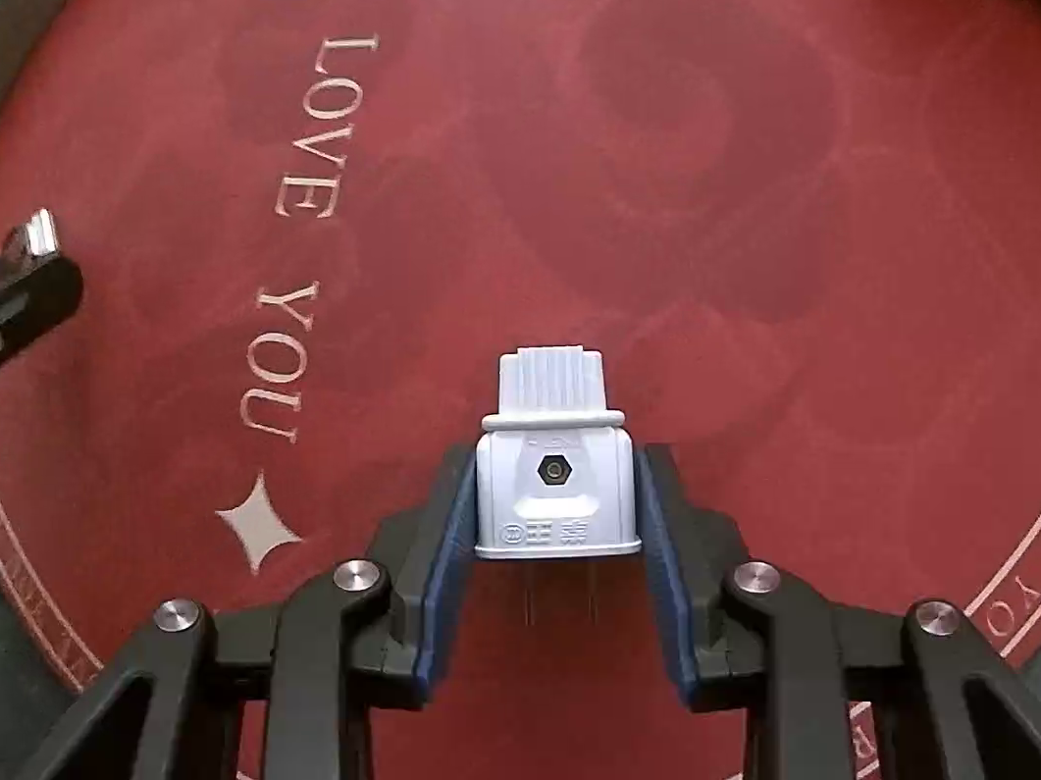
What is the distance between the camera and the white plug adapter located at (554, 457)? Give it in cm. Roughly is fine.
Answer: Approx. 11 cm.
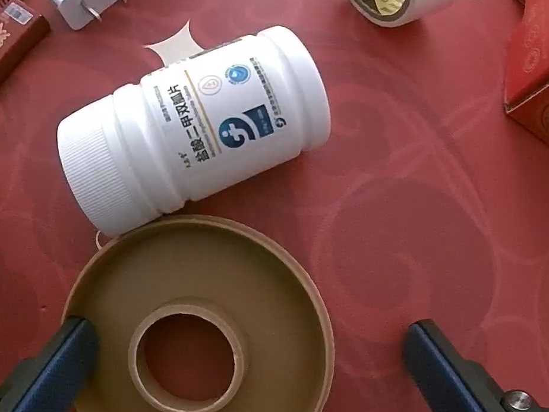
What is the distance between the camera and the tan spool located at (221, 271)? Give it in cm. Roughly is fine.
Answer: Approx. 11 cm.
